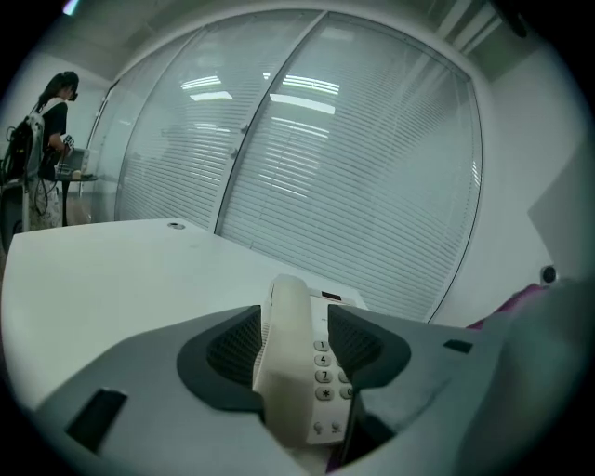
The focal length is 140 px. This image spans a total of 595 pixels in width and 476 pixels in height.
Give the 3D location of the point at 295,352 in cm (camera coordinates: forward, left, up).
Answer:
(11.1, 0.2, -10.9)

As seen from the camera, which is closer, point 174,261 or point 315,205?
point 174,261

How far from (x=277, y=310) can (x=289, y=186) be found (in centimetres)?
43.5

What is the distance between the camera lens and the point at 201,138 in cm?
48.1

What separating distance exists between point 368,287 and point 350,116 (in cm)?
67.4

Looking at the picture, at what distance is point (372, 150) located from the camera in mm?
433

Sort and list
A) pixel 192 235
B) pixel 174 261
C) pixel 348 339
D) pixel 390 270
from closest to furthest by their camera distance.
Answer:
pixel 348 339 → pixel 174 261 → pixel 192 235 → pixel 390 270

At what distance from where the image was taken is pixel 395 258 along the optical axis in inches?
18.75

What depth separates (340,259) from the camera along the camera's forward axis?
0.504 m

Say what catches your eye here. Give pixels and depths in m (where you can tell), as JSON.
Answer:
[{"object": "handset", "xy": [285, 358], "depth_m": 0.104}, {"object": "person", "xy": [50, 139]}]

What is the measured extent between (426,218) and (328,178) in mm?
424

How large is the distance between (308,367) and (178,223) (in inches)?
24.75

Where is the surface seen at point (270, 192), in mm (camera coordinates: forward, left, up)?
(500, 101, 167)

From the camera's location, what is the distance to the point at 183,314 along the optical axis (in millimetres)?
158

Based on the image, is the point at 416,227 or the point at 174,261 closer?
the point at 174,261

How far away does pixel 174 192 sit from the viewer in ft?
1.748

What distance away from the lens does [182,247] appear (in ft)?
1.075

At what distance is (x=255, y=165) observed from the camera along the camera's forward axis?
0.490 metres
